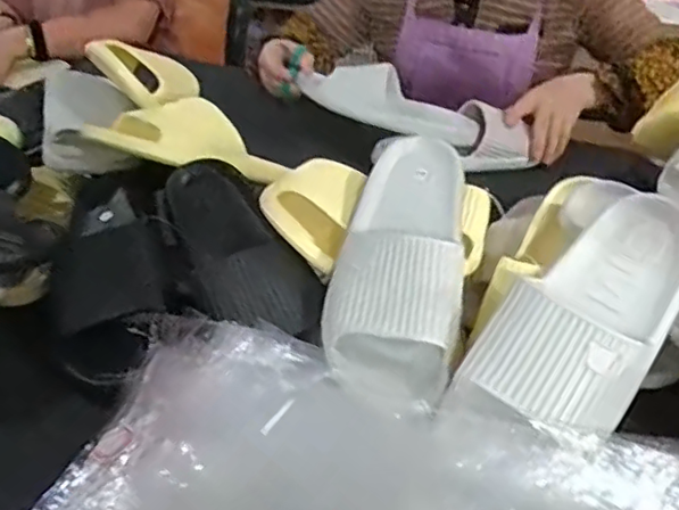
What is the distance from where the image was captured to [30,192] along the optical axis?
74.7cm

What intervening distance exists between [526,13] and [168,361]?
0.851 meters

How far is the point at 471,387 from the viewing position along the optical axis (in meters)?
0.534

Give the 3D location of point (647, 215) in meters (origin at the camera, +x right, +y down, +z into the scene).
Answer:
(0.245, -0.031, 0.569)

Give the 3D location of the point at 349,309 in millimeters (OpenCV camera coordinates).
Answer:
(8, 44, 578)

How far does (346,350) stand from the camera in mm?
560

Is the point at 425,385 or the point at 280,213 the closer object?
the point at 425,385

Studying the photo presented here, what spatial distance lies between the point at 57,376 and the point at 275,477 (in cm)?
27.1

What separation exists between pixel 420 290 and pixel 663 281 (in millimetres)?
190

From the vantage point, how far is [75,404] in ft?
2.282

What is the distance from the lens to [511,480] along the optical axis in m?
0.492

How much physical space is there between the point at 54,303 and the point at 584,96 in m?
0.728

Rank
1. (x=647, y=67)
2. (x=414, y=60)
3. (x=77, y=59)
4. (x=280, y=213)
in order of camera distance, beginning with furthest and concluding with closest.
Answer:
(x=77, y=59) → (x=414, y=60) → (x=647, y=67) → (x=280, y=213)

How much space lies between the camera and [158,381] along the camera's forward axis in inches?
21.68

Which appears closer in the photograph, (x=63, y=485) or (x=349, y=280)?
(x=63, y=485)

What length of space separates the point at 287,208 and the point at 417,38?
2.089ft

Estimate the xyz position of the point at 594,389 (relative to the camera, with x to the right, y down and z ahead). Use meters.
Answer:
(0.177, 0.094, 0.496)

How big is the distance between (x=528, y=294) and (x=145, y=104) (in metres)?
0.506

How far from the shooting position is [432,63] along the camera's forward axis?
1.184 metres

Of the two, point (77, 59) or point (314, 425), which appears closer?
point (314, 425)

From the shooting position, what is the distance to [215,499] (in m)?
0.496

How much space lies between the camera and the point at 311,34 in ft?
3.946

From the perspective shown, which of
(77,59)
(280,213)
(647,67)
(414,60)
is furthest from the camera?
(77,59)
